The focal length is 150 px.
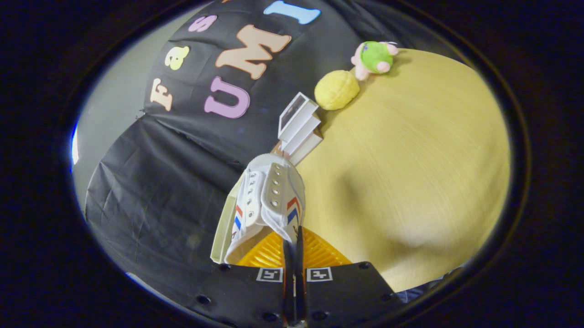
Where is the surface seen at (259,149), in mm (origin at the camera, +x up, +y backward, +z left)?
(188, -1162, 287)

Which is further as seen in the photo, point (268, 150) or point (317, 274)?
point (268, 150)

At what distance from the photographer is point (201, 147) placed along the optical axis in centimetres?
106.7

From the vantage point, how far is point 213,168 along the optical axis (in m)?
1.04

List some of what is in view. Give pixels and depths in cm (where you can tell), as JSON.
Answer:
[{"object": "pale flat strip", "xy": [224, 228], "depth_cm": 39.6}, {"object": "wooden table", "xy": [410, 159], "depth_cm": 18.7}, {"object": "yellow round plush", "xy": [337, 90], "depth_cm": 36.4}, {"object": "white sneaker", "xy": [269, 196]}]

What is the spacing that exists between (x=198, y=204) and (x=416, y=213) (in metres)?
1.08

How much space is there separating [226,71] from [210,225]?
45.20 inches

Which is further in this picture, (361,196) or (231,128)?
(231,128)

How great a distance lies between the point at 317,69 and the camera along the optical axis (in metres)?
0.66

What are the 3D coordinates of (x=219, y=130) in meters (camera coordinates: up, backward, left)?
(0.355, -1.051, 0.607)

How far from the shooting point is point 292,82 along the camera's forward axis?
2.471 feet

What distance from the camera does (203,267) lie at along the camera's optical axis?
0.57 meters

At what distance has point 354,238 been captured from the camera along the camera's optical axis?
212 millimetres

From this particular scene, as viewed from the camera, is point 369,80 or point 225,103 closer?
point 369,80

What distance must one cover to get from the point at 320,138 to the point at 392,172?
289 mm

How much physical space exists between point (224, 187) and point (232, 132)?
1.605 ft

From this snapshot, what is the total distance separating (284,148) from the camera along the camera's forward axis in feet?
1.66

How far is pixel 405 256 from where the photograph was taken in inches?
4.70
